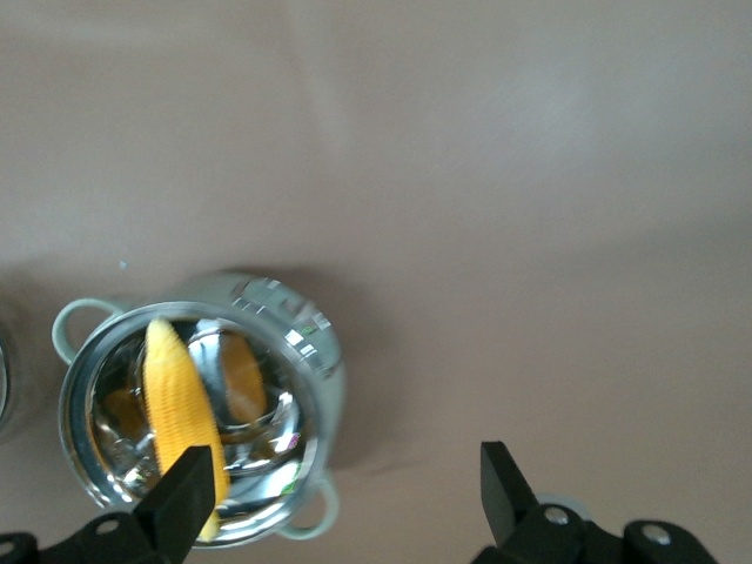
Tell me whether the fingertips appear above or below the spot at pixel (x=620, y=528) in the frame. Above.
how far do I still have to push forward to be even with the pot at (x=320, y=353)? About 25.1 cm.
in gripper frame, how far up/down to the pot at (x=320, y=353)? Down 3.3 cm.
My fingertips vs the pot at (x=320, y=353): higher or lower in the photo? Lower.
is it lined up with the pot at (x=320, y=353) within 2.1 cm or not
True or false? false
